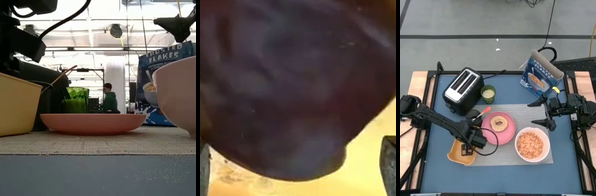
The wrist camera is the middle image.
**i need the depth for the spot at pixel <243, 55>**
About 0.089 metres.

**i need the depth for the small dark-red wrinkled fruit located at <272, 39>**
About 0.087 metres.

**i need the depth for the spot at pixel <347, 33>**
About 0.087 metres.

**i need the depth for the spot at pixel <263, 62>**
About 0.089 metres.

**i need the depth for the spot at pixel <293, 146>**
About 0.096 metres.

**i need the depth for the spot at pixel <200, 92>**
About 0.096 metres.

